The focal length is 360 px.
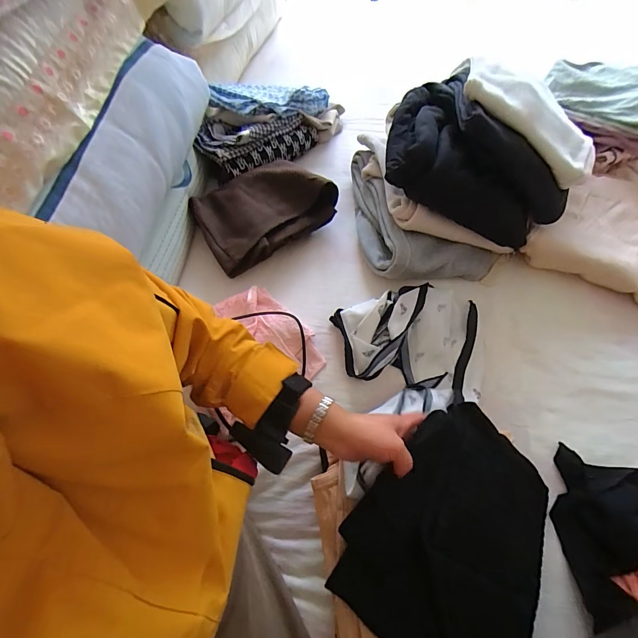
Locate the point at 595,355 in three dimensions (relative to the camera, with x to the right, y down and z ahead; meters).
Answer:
(0.420, 0.056, 0.540)

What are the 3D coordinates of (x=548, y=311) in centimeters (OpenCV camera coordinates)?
(37.6, -1.3, 58.3)

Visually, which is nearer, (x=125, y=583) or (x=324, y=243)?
(x=125, y=583)

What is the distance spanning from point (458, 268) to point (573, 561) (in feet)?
1.382

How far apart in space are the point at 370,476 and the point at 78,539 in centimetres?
30.5

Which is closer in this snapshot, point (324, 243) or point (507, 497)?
point (507, 497)

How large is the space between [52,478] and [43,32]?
0.579 metres

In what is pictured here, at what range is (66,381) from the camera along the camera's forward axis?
16.6cm

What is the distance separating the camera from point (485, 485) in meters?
0.391

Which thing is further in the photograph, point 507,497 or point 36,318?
point 507,497

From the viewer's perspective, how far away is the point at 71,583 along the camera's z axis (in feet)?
0.601

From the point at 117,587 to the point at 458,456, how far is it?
0.334m

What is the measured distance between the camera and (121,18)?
0.559 metres

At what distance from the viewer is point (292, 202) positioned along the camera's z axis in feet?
2.250

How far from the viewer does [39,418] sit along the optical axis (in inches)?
6.59

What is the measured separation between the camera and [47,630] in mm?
173

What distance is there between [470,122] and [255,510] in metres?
0.620

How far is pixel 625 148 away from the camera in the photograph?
26.14 inches

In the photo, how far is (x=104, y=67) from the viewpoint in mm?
544

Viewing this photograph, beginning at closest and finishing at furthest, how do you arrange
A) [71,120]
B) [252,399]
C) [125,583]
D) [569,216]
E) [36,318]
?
[36,318]
[125,583]
[252,399]
[71,120]
[569,216]

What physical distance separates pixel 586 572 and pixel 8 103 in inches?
34.12

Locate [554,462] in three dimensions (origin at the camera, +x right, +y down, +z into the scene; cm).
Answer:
(31.2, 19.0, 47.1)

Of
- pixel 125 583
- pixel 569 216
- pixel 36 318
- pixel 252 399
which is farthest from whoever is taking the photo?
pixel 569 216
